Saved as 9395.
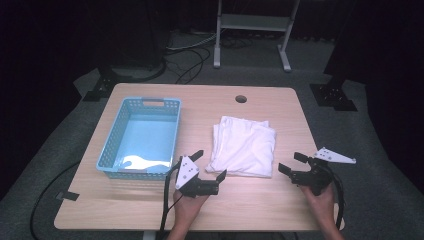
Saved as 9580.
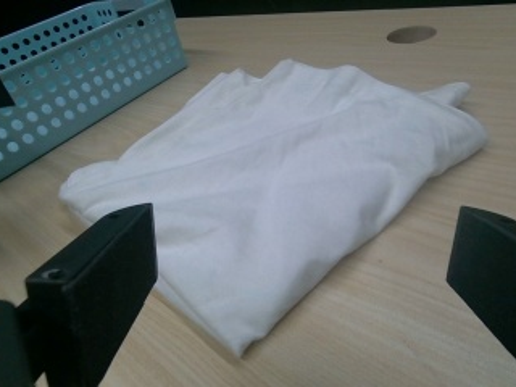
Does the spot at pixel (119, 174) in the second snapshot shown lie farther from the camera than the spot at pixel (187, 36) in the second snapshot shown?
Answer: no
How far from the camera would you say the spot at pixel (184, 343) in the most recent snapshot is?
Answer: approx. 16.4 centimetres
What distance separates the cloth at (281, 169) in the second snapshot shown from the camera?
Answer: approx. 21.9 centimetres
